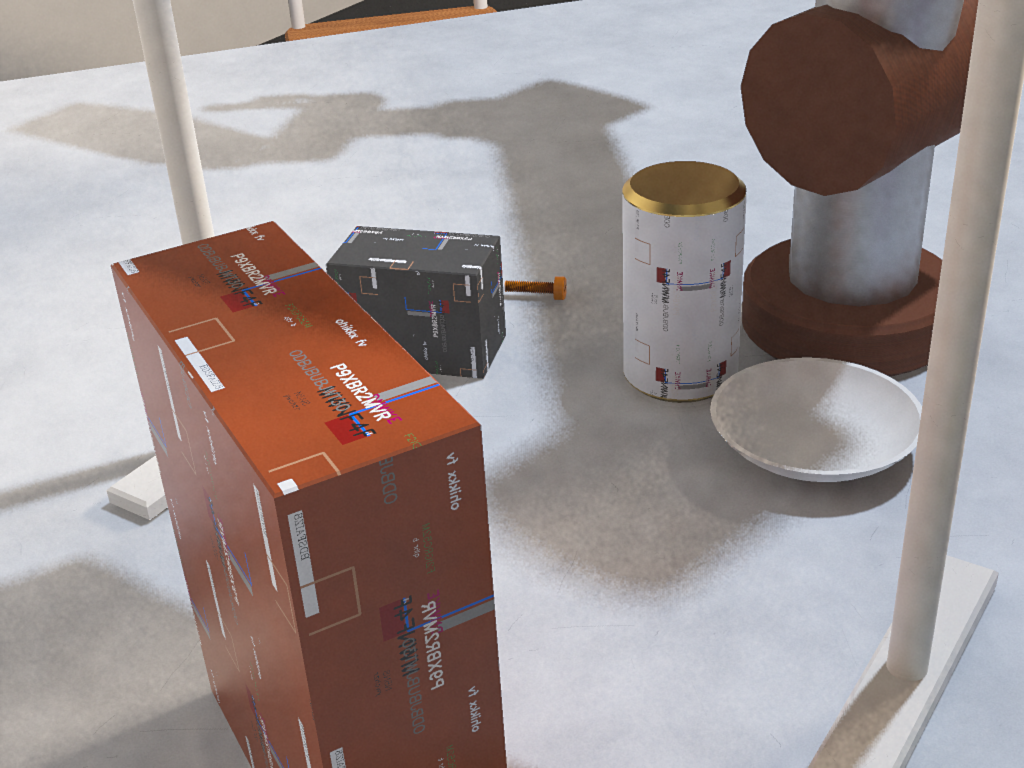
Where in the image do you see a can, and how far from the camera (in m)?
(682,278), 0.698 m

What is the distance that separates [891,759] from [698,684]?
0.287ft

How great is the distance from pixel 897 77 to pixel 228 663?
42.8 centimetres

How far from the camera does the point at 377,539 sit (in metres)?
0.36

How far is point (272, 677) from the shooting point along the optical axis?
42.4 centimetres

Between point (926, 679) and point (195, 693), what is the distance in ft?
1.01

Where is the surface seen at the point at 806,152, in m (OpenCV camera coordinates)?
(0.159, -0.125, 0.710)

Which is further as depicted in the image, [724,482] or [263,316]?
[724,482]

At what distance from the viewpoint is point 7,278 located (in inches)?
36.24

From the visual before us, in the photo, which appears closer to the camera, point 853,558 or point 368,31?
point 853,558

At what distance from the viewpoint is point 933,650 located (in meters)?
0.55

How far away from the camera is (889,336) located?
738mm

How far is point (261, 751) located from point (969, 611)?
1.003 feet

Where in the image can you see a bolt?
[539,287]

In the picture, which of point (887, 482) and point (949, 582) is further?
point (887, 482)

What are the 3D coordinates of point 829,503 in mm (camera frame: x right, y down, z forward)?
(159, 60, 661)

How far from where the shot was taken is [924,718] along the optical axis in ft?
1.72

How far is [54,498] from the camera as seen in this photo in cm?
69.7

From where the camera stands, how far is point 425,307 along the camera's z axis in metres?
0.76
